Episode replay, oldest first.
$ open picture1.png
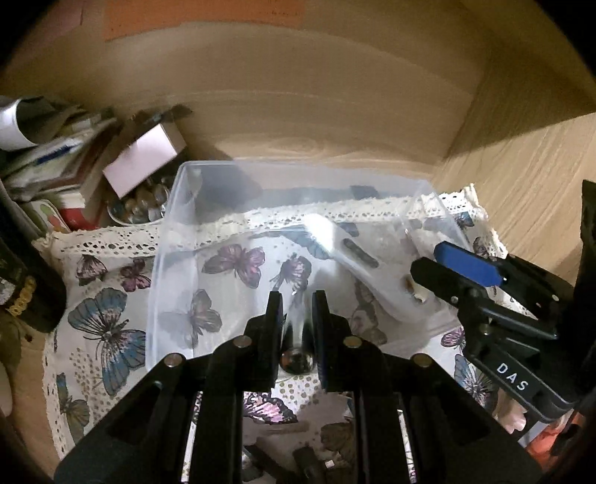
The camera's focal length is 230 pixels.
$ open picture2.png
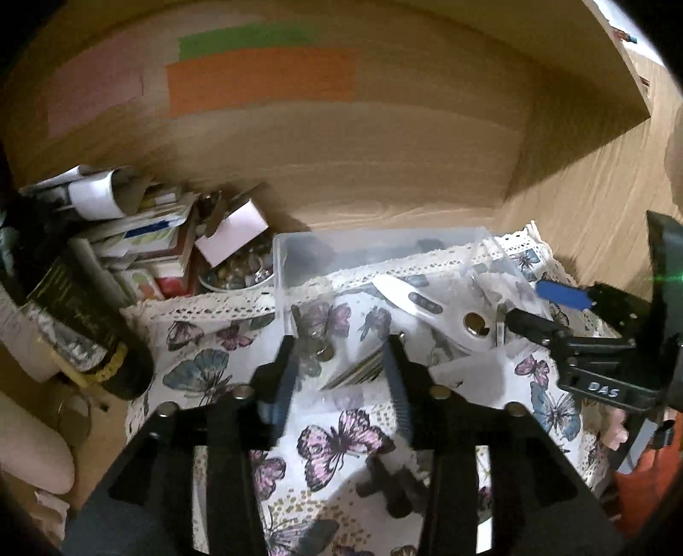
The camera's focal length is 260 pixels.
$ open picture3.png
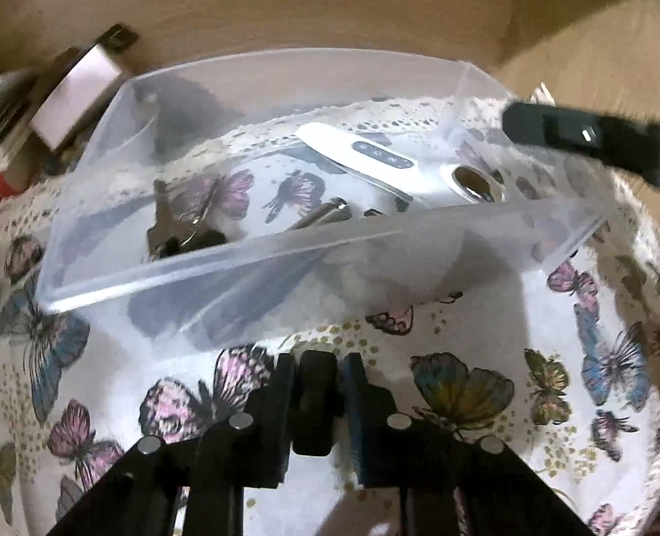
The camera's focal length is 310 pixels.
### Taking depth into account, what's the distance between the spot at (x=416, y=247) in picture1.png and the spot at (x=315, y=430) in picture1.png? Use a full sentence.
In the real scene, the spot at (x=416, y=247) in picture1.png and the spot at (x=315, y=430) in picture1.png are separated by 0.226 meters, point to point.

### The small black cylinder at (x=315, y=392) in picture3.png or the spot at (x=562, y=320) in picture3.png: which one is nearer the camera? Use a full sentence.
Of the small black cylinder at (x=315, y=392) in picture3.png and the spot at (x=562, y=320) in picture3.png, the camera is closer to the small black cylinder at (x=315, y=392) in picture3.png.

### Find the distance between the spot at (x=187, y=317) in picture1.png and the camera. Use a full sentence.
The spot at (x=187, y=317) in picture1.png appears at a camera distance of 0.154 meters.

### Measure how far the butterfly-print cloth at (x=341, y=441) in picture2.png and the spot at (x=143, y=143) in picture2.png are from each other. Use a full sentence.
Taking depth into account, the butterfly-print cloth at (x=341, y=441) in picture2.png and the spot at (x=143, y=143) in picture2.png are 0.353 meters apart.

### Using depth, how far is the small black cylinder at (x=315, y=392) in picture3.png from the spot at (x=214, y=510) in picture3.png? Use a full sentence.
The distance from the small black cylinder at (x=315, y=392) in picture3.png to the spot at (x=214, y=510) in picture3.png is 0.064 meters.

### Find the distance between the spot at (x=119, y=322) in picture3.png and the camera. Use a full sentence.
Seen from the camera, the spot at (x=119, y=322) in picture3.png lies at a depth of 0.081 meters.

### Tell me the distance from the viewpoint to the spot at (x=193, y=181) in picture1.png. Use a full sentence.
The estimated depth of the spot at (x=193, y=181) in picture1.png from the camera is 0.177 meters.

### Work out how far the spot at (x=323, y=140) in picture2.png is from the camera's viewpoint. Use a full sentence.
The estimated depth of the spot at (x=323, y=140) in picture2.png from the camera is 0.274 meters.

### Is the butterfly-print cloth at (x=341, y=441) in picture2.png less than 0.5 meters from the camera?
Yes

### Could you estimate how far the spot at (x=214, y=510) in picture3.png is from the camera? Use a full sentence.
The depth of the spot at (x=214, y=510) in picture3.png is 0.044 meters.

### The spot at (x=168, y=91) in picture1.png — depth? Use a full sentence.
The spot at (x=168, y=91) in picture1.png is at a depth of 0.170 meters.

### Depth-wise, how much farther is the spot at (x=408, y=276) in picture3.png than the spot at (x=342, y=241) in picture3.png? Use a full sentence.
The extra depth of the spot at (x=408, y=276) in picture3.png over the spot at (x=342, y=241) in picture3.png is 0.039 meters.

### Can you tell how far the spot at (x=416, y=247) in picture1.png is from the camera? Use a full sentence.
The distance from the camera to the spot at (x=416, y=247) in picture1.png comes out to 0.254 meters.

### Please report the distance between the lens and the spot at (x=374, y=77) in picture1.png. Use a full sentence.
The scene depth at the spot at (x=374, y=77) in picture1.png is 0.217 meters.

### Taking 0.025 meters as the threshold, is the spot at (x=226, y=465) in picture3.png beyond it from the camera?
Yes

